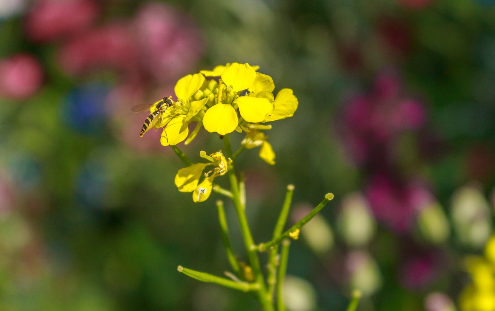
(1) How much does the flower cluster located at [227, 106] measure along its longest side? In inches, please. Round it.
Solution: around 1 in
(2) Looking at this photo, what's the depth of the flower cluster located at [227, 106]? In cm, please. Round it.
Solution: About 13 cm.
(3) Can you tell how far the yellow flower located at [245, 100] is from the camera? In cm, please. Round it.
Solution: 13 cm.
